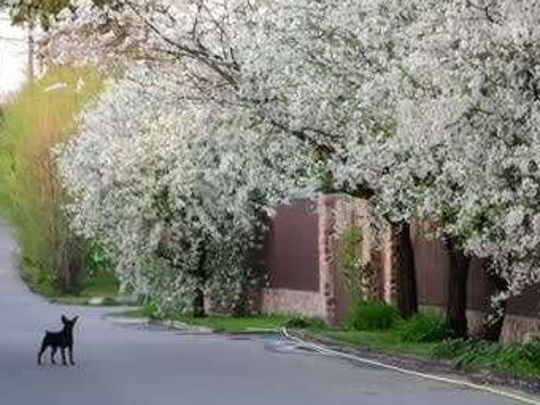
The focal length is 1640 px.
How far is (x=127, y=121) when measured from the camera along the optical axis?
130 ft

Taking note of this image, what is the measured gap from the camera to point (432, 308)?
103ft

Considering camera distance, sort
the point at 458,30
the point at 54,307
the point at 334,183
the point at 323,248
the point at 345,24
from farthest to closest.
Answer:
the point at 54,307 > the point at 323,248 > the point at 334,183 > the point at 345,24 > the point at 458,30

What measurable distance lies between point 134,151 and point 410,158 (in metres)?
18.5

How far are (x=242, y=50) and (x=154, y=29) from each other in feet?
7.10

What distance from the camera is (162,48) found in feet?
87.8

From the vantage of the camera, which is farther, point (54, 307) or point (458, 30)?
point (54, 307)

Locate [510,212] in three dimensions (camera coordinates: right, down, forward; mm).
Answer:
(2826, 112, 19230)

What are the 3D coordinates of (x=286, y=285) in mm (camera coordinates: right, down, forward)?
(425, 2106, 41712)

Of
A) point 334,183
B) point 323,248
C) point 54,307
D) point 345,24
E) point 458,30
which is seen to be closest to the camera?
point 458,30

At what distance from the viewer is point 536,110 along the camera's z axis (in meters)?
18.2

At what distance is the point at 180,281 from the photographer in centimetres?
4123

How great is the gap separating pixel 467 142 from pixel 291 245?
72.3ft

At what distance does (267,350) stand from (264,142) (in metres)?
3.96

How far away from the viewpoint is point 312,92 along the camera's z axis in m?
23.4

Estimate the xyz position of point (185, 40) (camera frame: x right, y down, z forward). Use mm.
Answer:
(-1366, -2603, 26303)

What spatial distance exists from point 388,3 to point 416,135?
1.85 meters

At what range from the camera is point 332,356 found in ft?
87.6

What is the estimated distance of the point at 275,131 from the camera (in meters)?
26.5

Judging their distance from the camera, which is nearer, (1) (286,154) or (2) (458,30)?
(2) (458,30)

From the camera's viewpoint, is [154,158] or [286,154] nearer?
[286,154]

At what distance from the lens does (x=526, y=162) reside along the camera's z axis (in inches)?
730

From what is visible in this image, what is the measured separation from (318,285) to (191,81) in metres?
13.0
